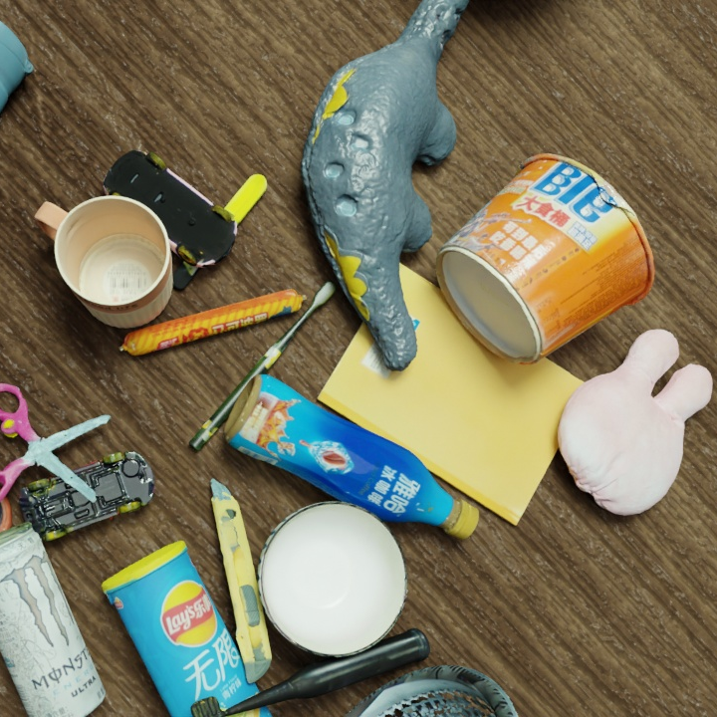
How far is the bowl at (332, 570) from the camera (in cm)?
72.8
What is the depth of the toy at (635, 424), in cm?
79.4
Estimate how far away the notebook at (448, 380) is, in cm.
79.6
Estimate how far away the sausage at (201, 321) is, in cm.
76.6
